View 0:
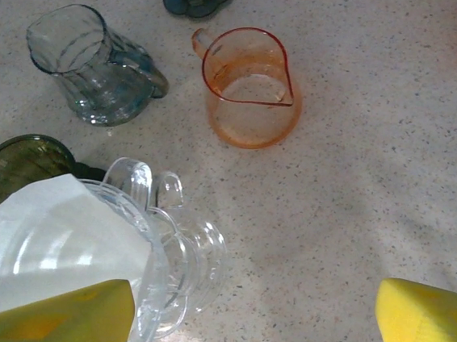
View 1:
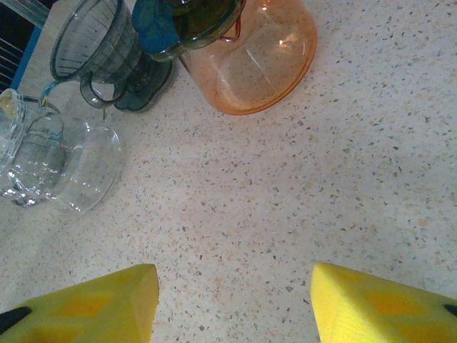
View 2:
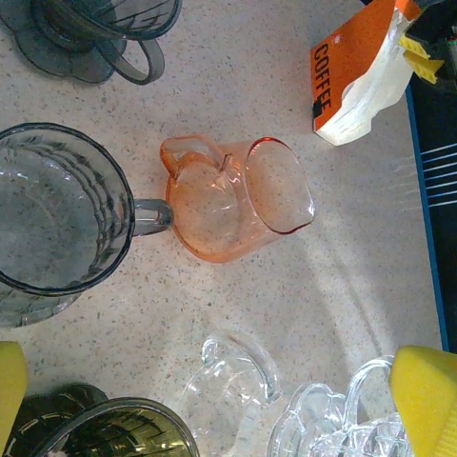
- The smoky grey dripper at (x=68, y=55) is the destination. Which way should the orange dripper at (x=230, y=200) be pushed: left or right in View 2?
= left
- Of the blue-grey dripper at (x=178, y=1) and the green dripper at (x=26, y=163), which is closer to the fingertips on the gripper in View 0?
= green dripper
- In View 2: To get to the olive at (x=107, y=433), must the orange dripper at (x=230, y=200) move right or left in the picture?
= left
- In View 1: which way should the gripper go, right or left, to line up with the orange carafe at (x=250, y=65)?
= right
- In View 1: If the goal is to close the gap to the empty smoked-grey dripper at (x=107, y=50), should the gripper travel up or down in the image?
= up
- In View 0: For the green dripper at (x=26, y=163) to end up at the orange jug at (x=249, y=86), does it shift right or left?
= right
